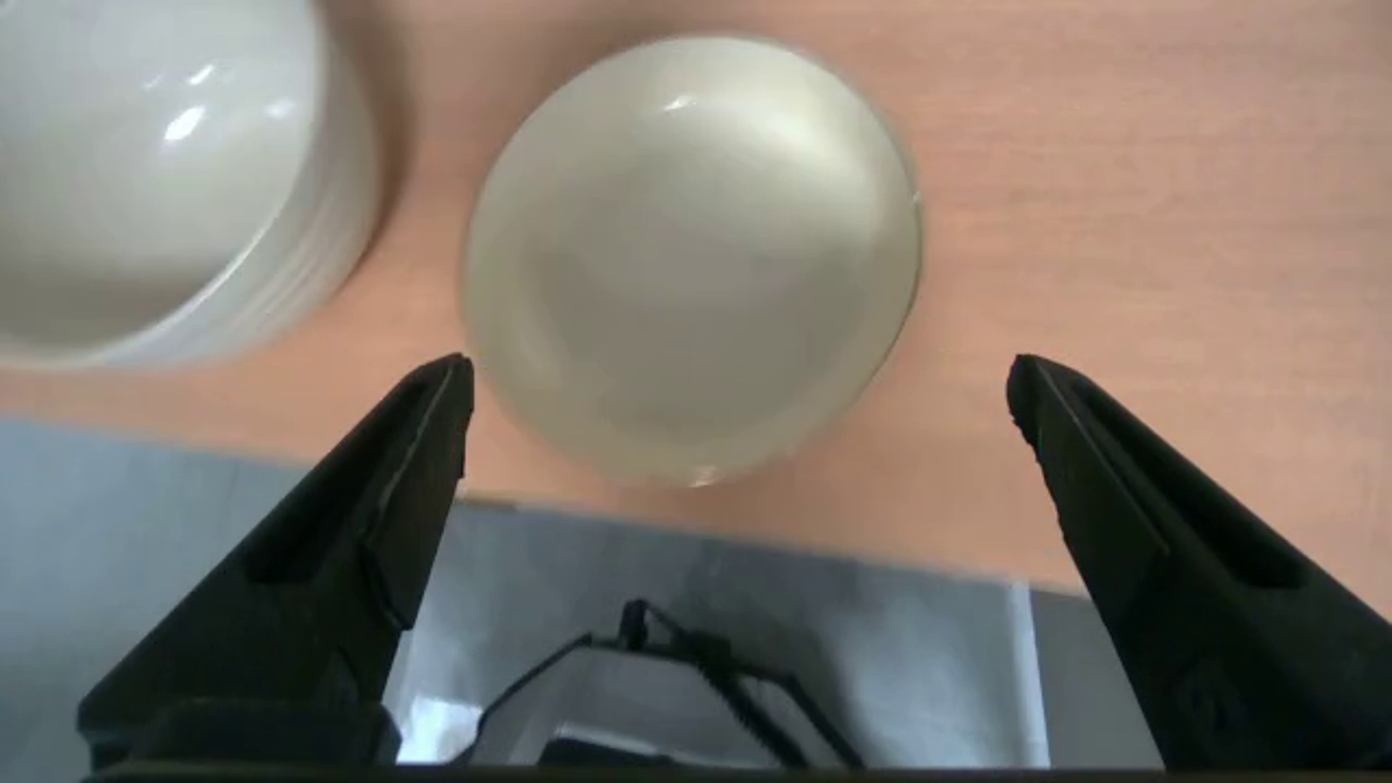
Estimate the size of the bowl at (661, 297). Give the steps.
Actual size ≈ 15.3 cm
Edges: (553, 442), (831, 71)
Size in pixels = √((831 - 553)² + (442 - 71)²) = 464 px
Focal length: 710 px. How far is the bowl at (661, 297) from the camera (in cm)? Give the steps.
Distance = focal length · actual size / size in pixels = 710 · 15.3 / 464 = 23.4 cm
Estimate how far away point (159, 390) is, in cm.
27.6
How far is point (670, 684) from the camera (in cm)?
96.4
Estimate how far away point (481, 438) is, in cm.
24.6
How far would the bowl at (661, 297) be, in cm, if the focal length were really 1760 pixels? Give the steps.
Distance = focal length · actual size / size in pixels = 1760 · 15.3 / 464 = 58.0 cm
